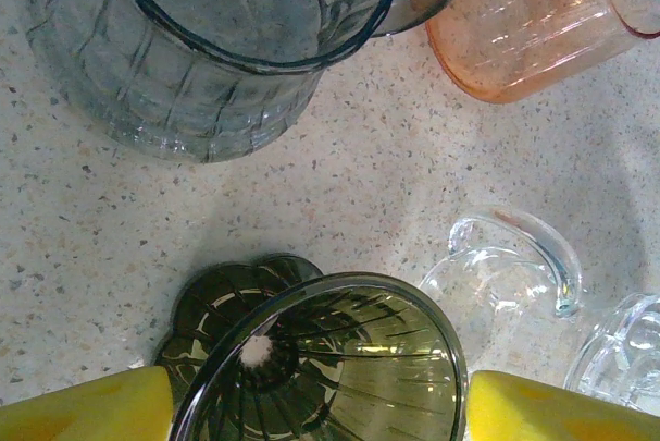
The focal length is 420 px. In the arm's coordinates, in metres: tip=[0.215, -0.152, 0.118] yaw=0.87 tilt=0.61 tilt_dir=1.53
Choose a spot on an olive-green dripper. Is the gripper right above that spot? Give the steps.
Olive-green dripper: at (322, 389)
Where the gripper would land: (208, 295)
Offset right in the picture ≈ 0.046 m
Offset up in the picture ≈ -0.046 m
Picture right, in the arm's axes = (cos(yaw), sin(yaw)) = (cos(0.87), sin(0.87)) = (0.645, 0.764)
Picture up, in the arm's axes = (-sin(yaw), cos(yaw)) = (-0.764, 0.645)
Move = offset right × picture right + offset up × picture up = 0.046 × (0.645, 0.764) + (-0.046) × (-0.764, 0.645) = (0.065, 0.005) m
New position = tip + move = (0.215, -0.152) + (0.065, 0.005) = (0.280, -0.147) m
Length of the move = √(0.065² + 0.005²) = 0.065 m
Lined up (within 0.02 m)? 0.065 ≥ 0.02, so no
